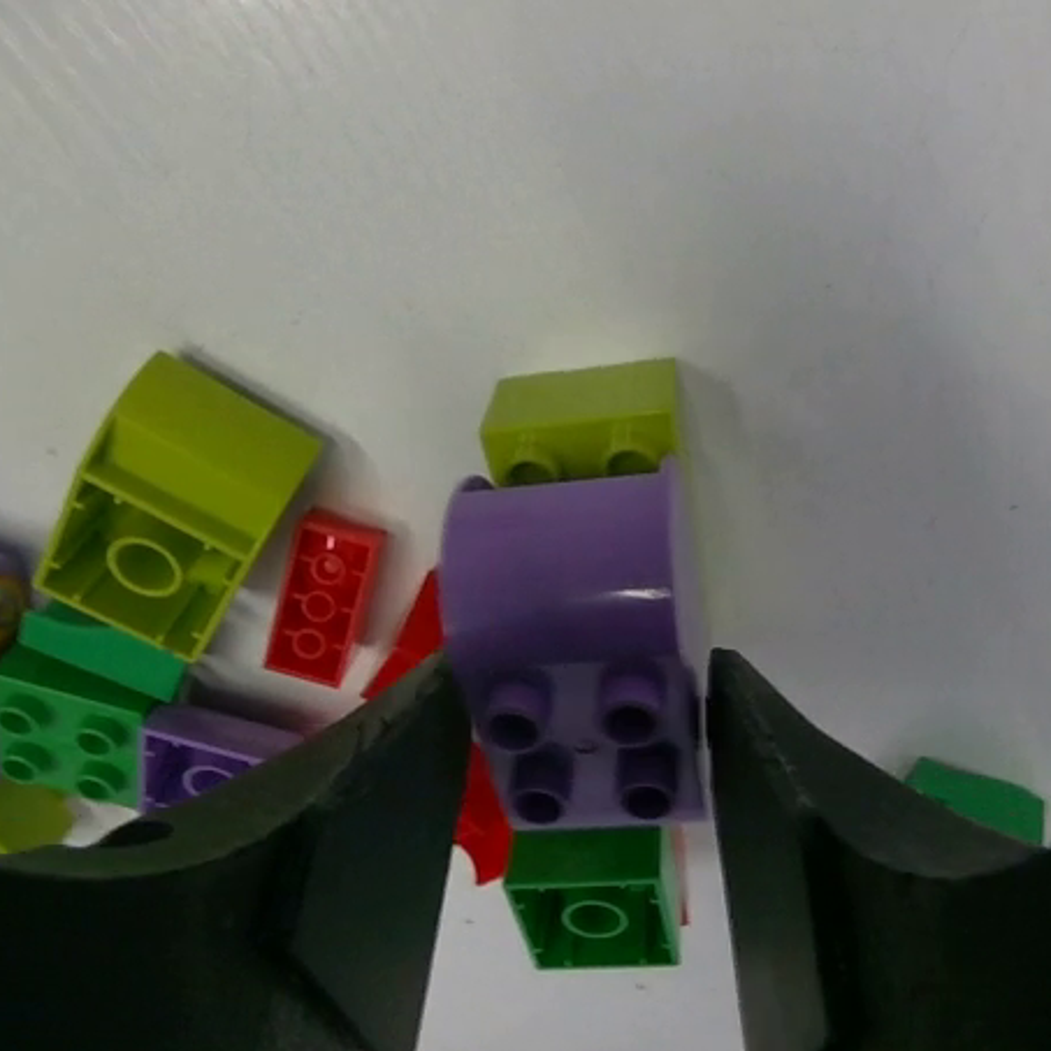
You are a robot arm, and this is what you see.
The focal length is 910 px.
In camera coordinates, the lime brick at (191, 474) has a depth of 15.3 cm.
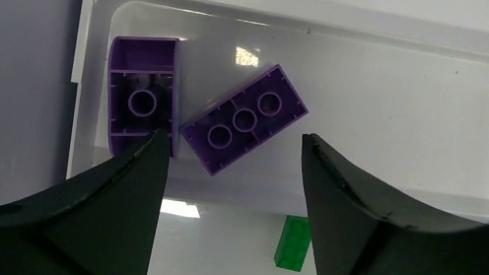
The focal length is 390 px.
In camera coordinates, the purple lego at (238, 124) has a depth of 21.1 cm.
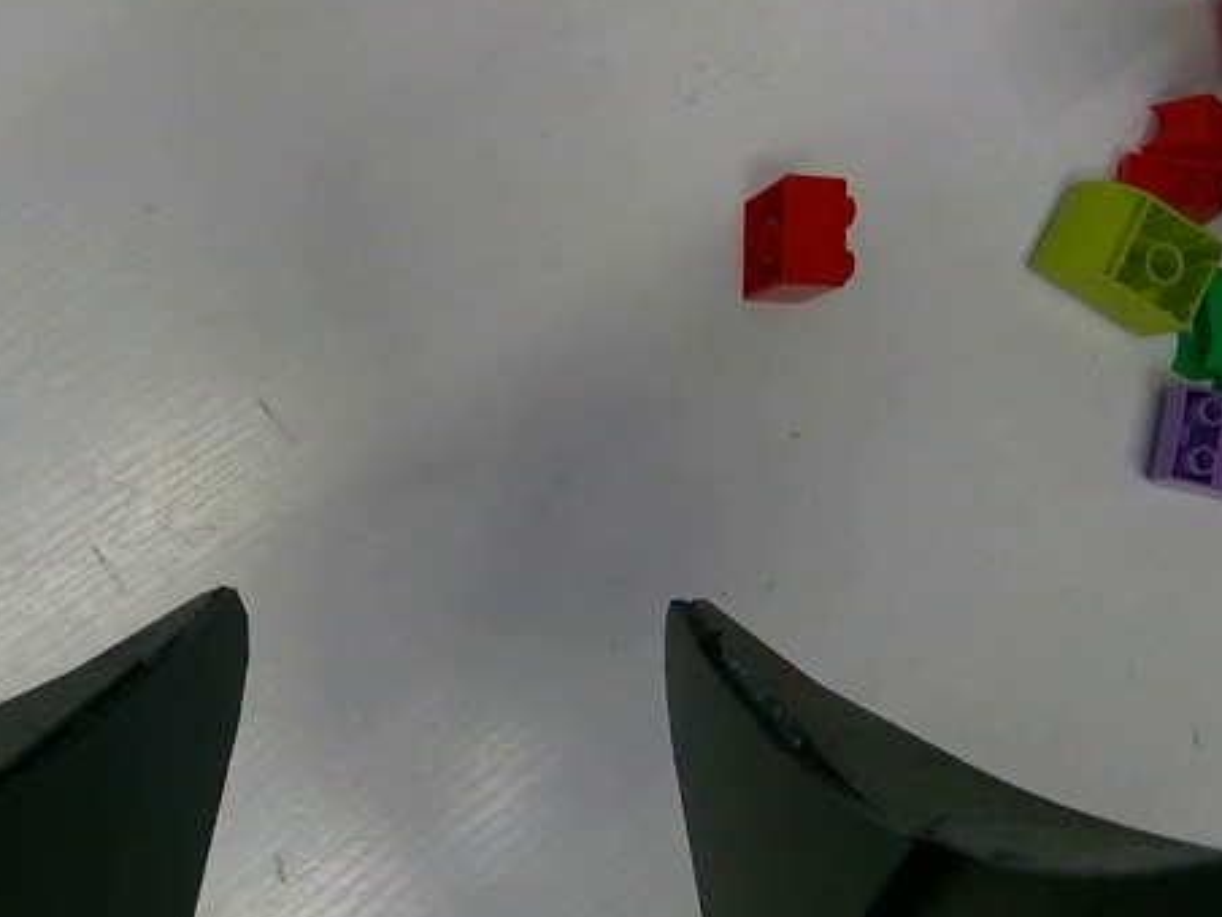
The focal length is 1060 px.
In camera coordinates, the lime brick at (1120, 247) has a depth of 32.8 cm.
